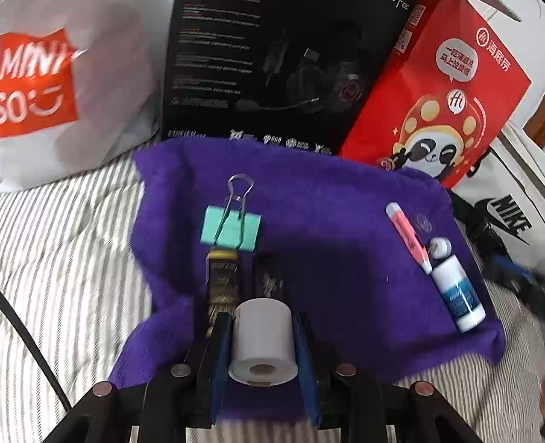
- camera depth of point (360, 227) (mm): 257
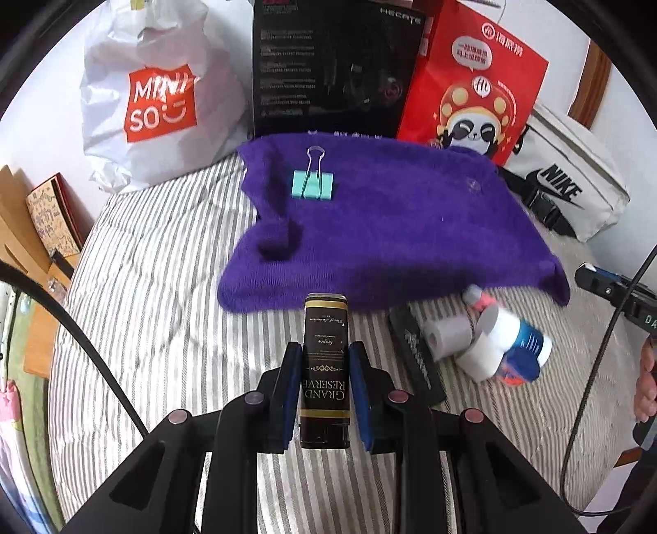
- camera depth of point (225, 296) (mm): 180
